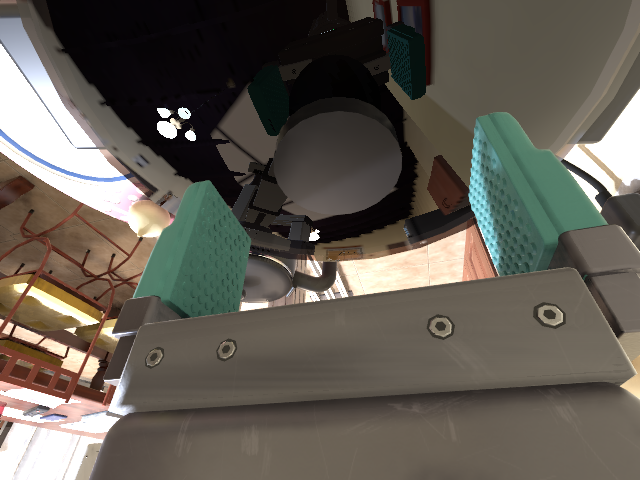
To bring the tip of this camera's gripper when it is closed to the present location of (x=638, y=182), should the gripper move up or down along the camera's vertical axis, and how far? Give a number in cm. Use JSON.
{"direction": "up", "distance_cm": 2.6}

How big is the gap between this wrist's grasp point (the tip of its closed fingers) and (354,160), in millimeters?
13

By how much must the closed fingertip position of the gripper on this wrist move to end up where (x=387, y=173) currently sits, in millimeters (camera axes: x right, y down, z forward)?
(19, -7, 6)

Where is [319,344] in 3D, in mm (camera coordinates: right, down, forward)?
(0, 20, 64)

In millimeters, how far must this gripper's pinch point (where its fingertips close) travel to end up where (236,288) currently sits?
58

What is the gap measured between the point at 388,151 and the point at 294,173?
3.8 cm

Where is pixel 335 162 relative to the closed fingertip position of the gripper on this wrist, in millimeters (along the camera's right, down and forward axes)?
(-3, -11, 2)

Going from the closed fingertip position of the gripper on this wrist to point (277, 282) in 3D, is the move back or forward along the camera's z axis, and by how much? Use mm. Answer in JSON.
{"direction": "forward", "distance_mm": 312}

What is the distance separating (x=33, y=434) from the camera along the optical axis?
3.168 metres

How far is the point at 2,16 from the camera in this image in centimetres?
15.4

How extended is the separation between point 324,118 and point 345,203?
0.141 feet

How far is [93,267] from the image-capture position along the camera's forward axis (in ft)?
6.723

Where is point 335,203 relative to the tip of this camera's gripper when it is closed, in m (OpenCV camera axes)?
(-0.002, 0.003, 0.019)

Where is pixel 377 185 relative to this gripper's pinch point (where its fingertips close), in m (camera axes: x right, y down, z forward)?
(0.016, -0.003, 0.011)

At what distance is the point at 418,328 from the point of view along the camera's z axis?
61 mm

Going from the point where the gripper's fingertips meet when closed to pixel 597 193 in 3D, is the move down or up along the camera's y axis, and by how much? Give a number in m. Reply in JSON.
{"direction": "up", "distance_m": 0.024}

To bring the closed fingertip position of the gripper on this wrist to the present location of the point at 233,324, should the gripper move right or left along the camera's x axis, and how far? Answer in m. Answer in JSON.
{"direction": "left", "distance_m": 0.028}

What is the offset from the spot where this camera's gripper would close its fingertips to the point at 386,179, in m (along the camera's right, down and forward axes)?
(0.019, -0.005, 0.008)

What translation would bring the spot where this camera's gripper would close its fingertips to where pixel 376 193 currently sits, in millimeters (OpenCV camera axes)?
(16, 0, 15)
